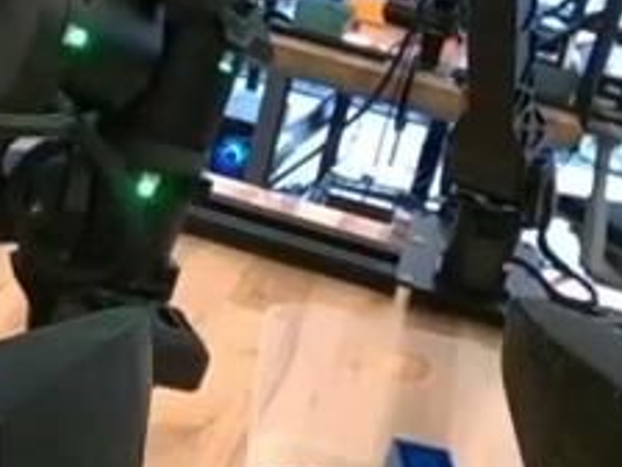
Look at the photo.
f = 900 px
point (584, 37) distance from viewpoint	2369 millimeters.
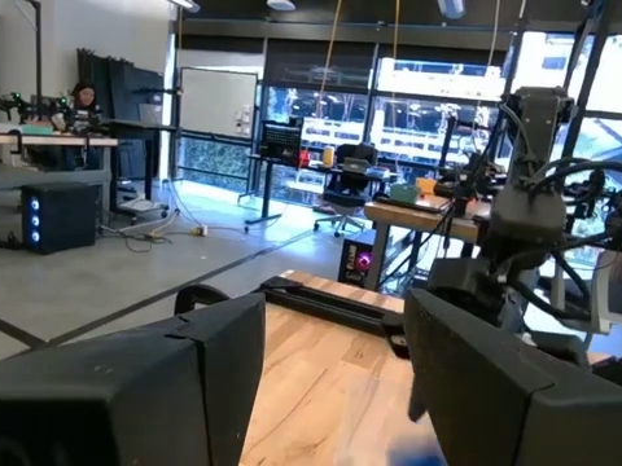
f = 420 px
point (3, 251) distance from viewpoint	2932 millimeters.
